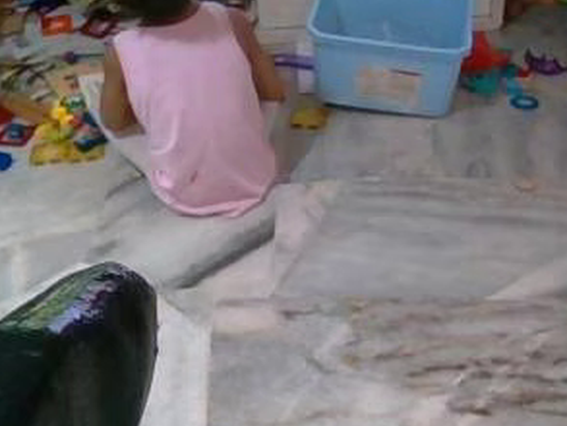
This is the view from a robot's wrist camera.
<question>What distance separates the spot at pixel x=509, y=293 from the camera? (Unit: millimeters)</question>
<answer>About 1159mm.</answer>
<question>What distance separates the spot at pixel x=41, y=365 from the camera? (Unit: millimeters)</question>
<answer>About 72mm.</answer>
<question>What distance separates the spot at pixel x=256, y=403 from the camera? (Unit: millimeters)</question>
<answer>About 1039mm.</answer>
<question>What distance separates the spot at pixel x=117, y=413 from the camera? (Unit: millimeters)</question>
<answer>About 87mm.</answer>
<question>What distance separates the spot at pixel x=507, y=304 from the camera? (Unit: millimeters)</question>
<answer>About 1141mm.</answer>
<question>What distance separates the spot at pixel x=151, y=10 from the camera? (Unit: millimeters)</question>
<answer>About 1181mm.</answer>
